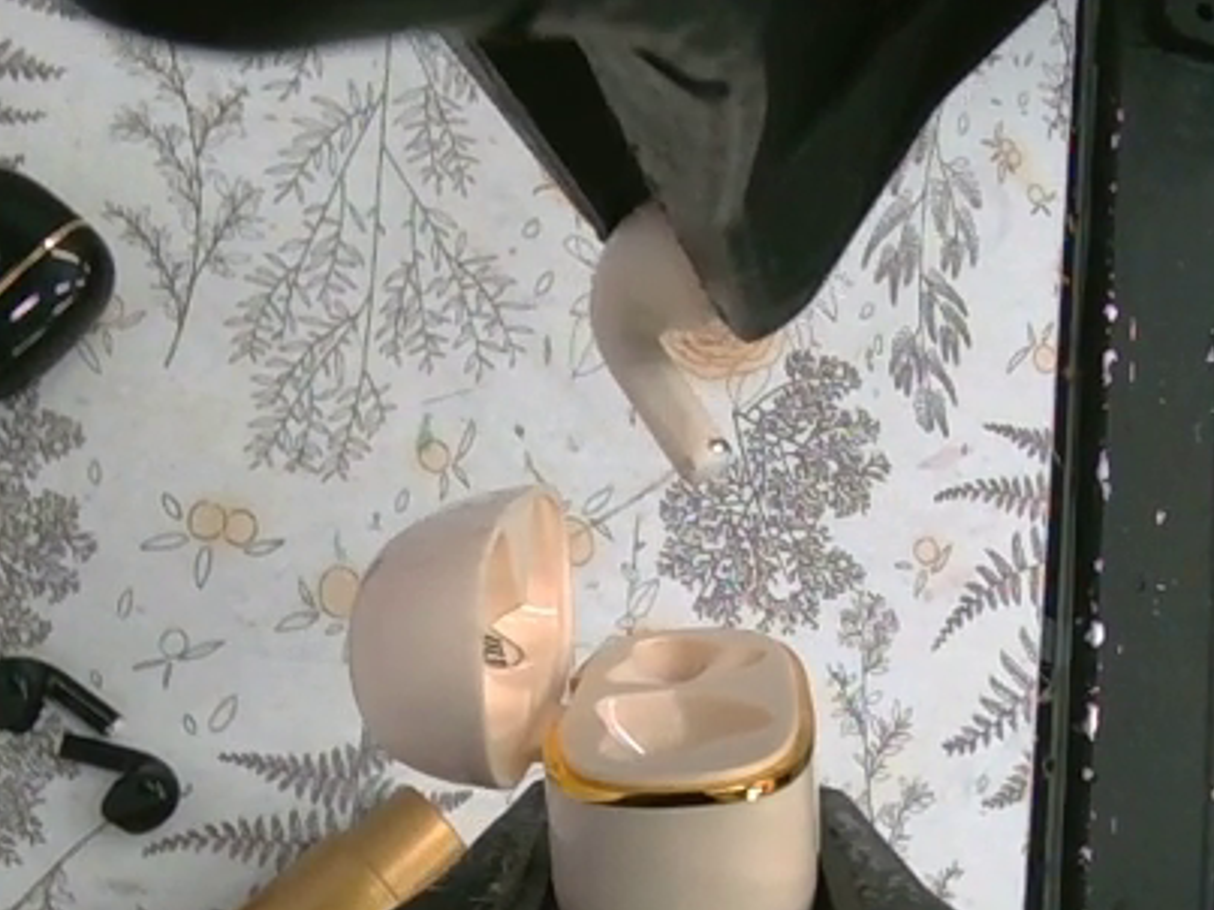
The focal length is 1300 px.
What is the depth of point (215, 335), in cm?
32.6
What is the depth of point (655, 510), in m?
0.352
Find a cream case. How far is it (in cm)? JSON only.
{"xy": [661, 733], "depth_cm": 10.6}
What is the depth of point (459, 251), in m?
0.346
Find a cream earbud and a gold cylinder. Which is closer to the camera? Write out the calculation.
Cream earbud: pixel (643, 302), depth ≈ 13.8 cm
Gold cylinder: pixel (387, 860), depth ≈ 29.9 cm
Comparison: 13.8 < 29.9
Closer to the camera: cream earbud
